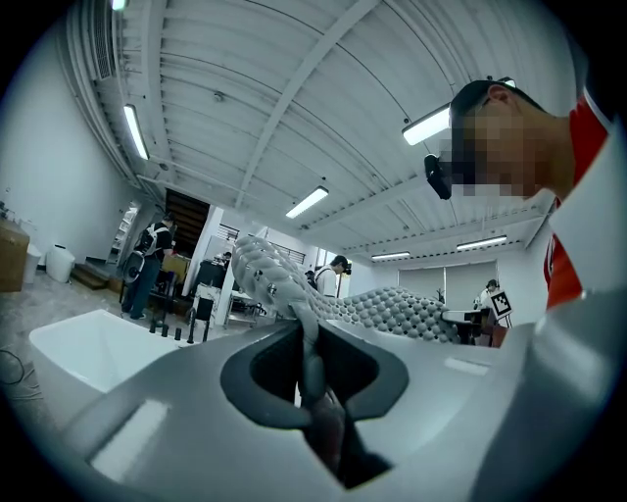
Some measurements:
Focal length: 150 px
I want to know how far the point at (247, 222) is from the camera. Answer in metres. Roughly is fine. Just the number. 3.49
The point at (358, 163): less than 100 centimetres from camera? Nope
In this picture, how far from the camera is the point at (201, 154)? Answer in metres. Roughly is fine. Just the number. 2.92
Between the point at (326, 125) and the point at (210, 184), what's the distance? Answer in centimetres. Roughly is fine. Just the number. 338
